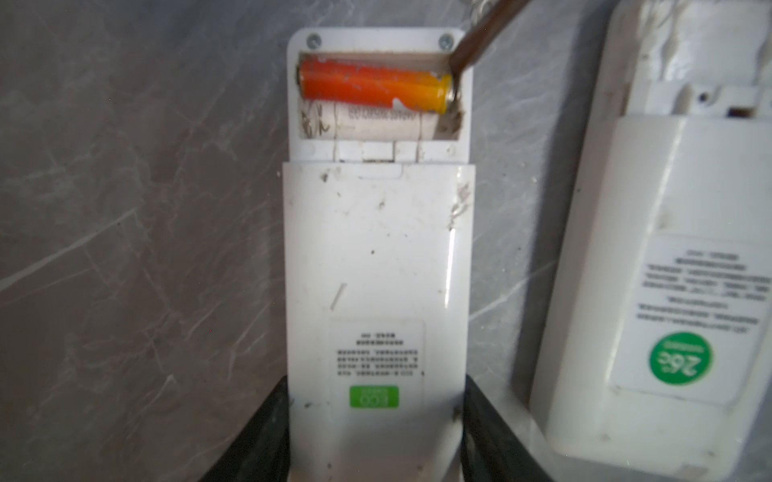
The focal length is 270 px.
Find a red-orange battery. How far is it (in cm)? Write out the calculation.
Pixel: (336, 81)
Endpoints: (297, 76), (452, 93)
Size in pixels = sqrt((452 - 297)^2 + (93 - 76)^2) = 156 px
True size: about 4.3 cm
Depth = focal length * true size / size in pixels = 270 * 4.3 / 156 = 7.4 cm
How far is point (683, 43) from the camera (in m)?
0.07
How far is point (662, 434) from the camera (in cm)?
7.6
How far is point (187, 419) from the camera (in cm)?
12.3
